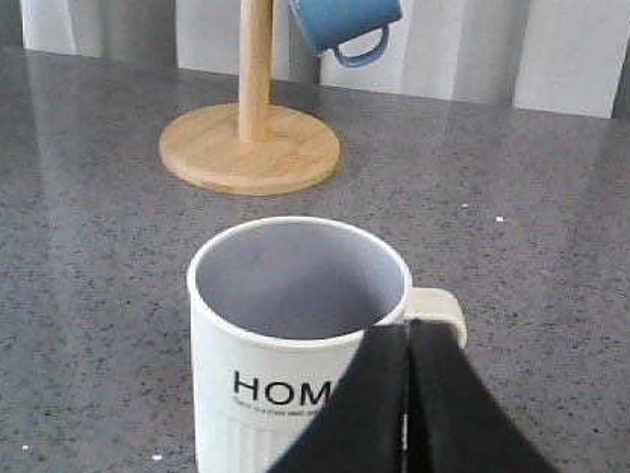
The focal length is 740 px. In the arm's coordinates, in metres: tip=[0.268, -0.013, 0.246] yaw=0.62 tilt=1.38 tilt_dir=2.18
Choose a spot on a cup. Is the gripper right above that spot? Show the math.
Cup: at (285, 290)
Spot straight below the gripper: below the picture
Offset right in the picture ≈ -0.047 m
Offset up in the picture ≈ 0.173 m
Picture right, in the arm's axes = (cos(yaw), sin(yaw)) = (cos(0.62), sin(0.62)) = (0.814, 0.581)
Picture up, in the arm's axes = (-sin(yaw), cos(yaw)) = (-0.581, 0.814)
Move = offset right × picture right + offset up × picture up = -0.047 × (0.814, 0.581) + 0.173 × (-0.581, 0.814) = (-0.139, 0.114) m
New position = tip + move = (0.268, -0.013) + (-0.139, 0.114) = (0.129, 0.101) m
Distance to move = √((-0.139)² + 0.114²) = 0.180 m
Lined up (within 0.02 m)? 0.180 ≥ 0.02, so no
